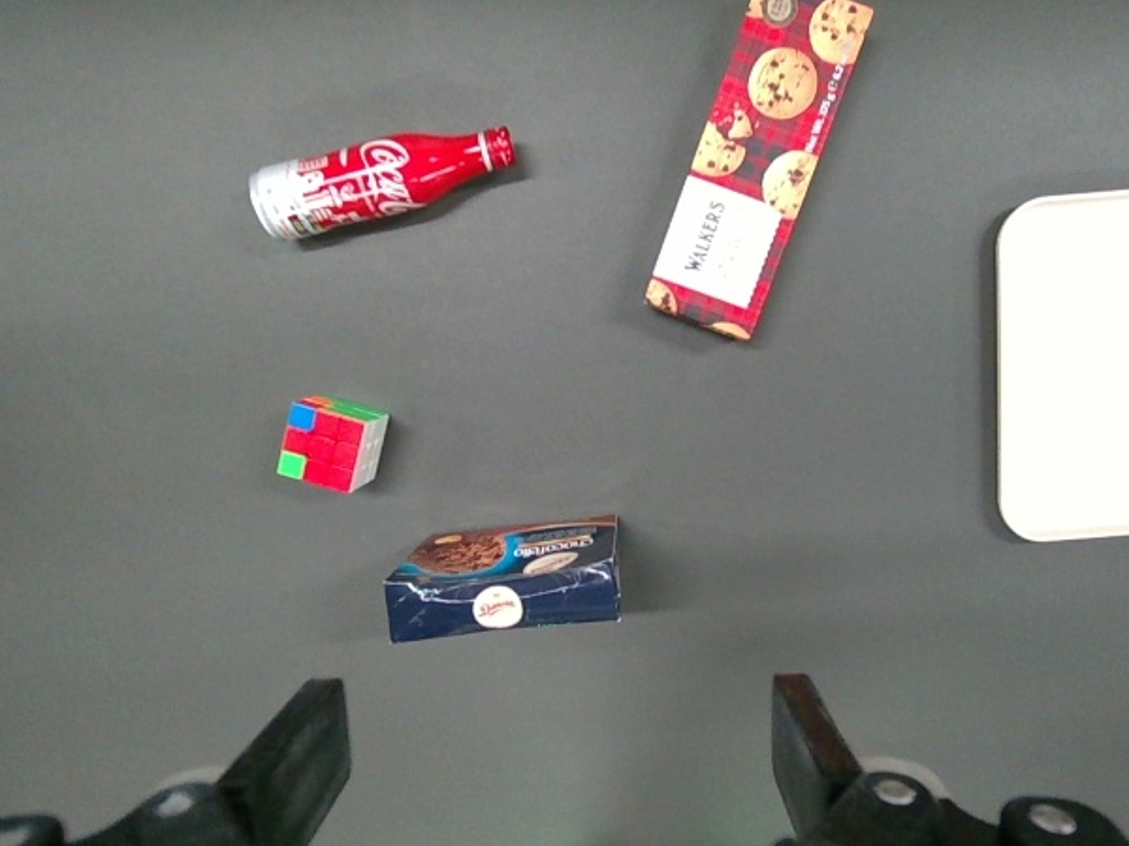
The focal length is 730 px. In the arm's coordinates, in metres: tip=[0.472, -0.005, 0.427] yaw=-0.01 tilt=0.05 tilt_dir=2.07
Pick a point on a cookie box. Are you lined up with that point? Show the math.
Cookie box: pixel (766, 128)
Where the gripper would land: (601, 451)
Error right in the picture: about 0.111 m
Error up in the picture: about 0.217 m
Picture right, in the arm's axes = (cos(yaw), sin(yaw)) = (cos(-0.01), sin(-0.01)) = (1.000, -0.010)
Picture up, in the arm's axes = (-sin(yaw), cos(yaw)) = (0.010, 1.000)
Move = error right * picture right + error up * picture up = 0.111 * (1.000, -0.010) + 0.217 * (0.010, 1.000) = (0.113, 0.216) m
Target = tip + move = (0.472, -0.005) + (0.113, 0.216) = (0.585, 0.211) m
Length of the move = sqrt(0.113^2 + 0.216^2) = 0.244 m
Lined up (within 0.02 m)? 0.244 >= 0.02, so no
